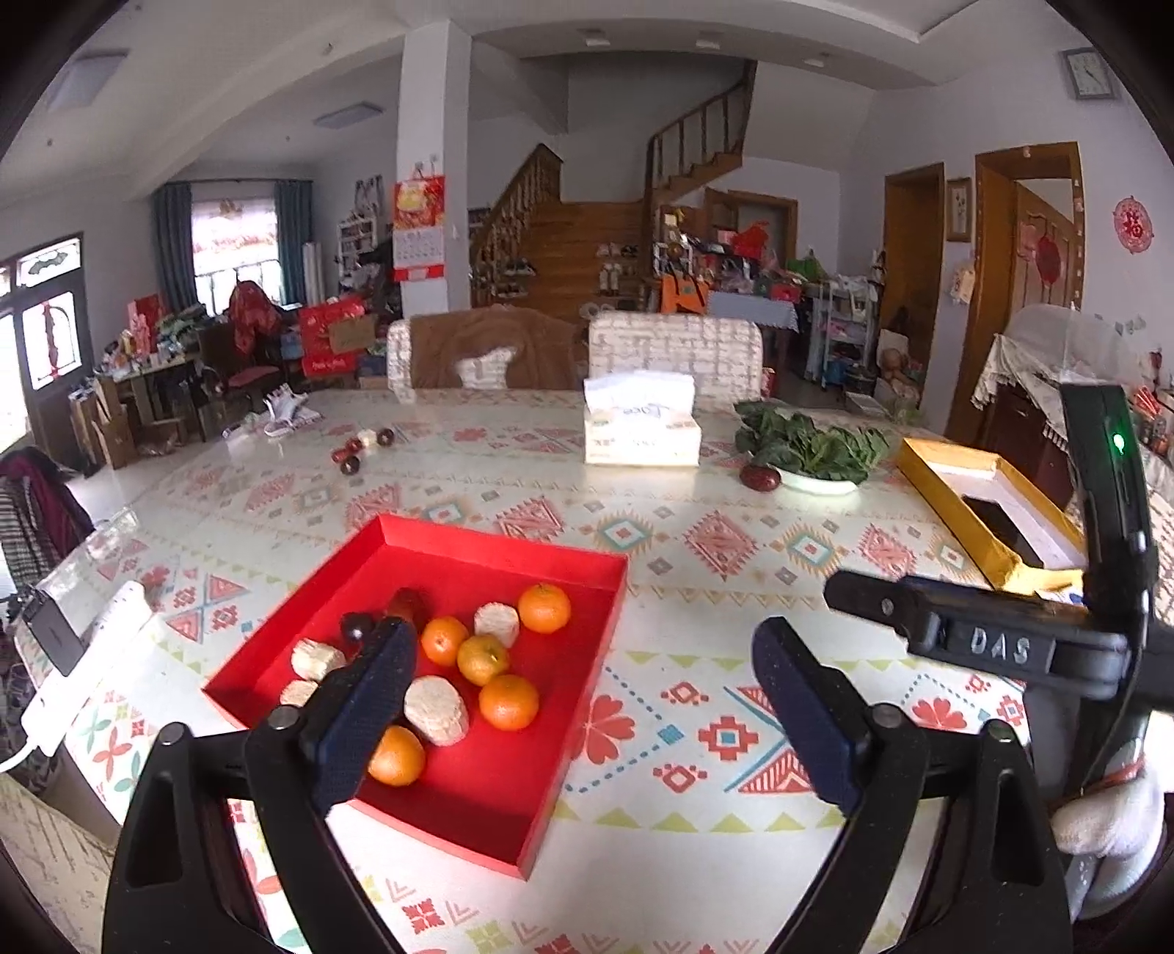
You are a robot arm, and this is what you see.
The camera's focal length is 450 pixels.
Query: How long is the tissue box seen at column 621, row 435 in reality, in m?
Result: 0.139m
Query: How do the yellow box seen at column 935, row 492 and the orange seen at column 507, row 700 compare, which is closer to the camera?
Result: the orange
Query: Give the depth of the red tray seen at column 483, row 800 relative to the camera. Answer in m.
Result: 0.200m
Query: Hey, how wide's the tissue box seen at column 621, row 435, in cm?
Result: 7.0cm
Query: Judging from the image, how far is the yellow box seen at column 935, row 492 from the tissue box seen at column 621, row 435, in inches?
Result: 16.6in
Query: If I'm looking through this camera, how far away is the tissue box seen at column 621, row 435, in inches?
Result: 20.9in
